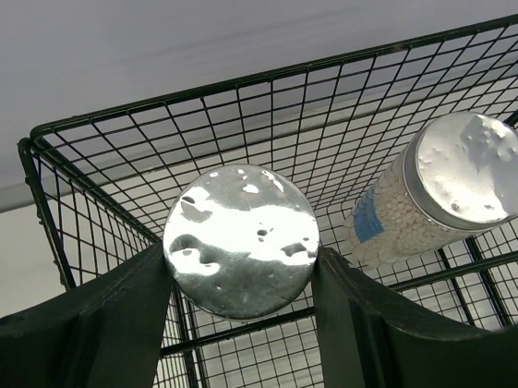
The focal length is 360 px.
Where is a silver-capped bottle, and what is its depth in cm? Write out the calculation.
Location: (241, 233)
Endpoints: (207, 173), (276, 311)
Apparent size = sqrt((276 - 207)^2 + (311 - 173)^2) = 154 px
Physical size: about 5.6 cm
Depth = focal length * physical size / apparent size = 360 * 5.6 / 154 = 13.1 cm
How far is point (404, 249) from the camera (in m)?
0.219
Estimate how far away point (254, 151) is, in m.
0.375
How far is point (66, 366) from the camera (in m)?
0.065
